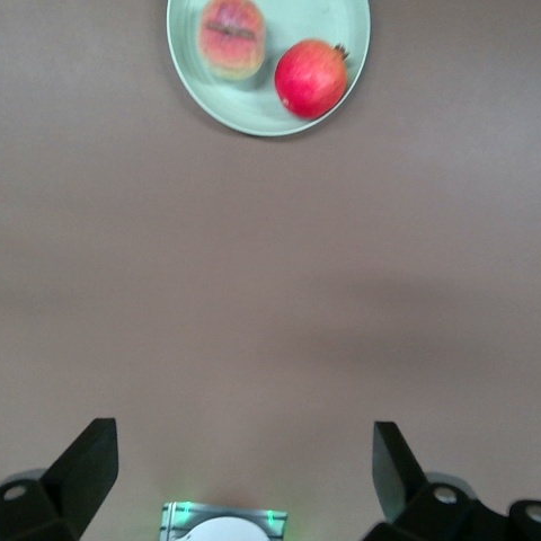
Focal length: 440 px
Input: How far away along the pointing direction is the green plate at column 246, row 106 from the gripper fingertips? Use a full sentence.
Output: The forward distance from the fingertips along the tool axis to the green plate at column 246, row 106 is 383 millimetres.
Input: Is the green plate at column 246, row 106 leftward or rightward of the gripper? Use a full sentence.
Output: The side of the gripper that the green plate at column 246, row 106 is on is the left.
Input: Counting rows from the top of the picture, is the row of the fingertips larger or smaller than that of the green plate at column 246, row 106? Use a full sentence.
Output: The row number is larger for the fingertips.
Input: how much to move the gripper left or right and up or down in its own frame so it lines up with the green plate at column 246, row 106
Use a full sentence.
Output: In the gripper's own frame, pointing the fingers straight at the green plate at column 246, row 106 calls for a shift of 23 millimetres left and 215 millimetres up.
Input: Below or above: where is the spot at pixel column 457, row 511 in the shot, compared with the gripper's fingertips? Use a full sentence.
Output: In the shot, the spot at pixel column 457, row 511 is below the gripper's fingertips.
